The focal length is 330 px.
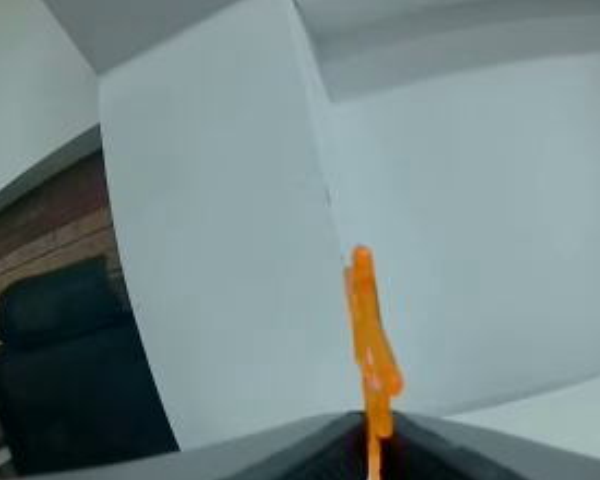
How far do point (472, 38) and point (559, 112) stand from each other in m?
0.230

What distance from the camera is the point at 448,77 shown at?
0.561 m

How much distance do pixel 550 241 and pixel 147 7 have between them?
84.8 cm

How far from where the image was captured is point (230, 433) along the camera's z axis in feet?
1.752

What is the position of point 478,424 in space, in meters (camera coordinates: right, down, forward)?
(0.233, 0.253, 0.363)

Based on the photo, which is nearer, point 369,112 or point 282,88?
point 282,88

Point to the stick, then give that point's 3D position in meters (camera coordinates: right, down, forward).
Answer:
(374, 358), at (0.023, 0.038, 0.098)

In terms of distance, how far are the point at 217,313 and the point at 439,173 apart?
18.33 inches

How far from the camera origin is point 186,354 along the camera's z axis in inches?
21.76

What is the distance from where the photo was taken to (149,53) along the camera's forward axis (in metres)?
0.558

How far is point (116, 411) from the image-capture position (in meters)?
0.628

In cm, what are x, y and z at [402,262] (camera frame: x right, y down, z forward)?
(19.5, 4.4, 60.6)

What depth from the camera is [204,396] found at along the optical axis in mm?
547

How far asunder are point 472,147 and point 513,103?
12.5cm

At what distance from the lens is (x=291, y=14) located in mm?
485

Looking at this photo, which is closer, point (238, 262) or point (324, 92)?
point (238, 262)

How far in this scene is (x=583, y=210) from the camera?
1.589 feet

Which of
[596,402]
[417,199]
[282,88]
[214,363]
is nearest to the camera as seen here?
[596,402]
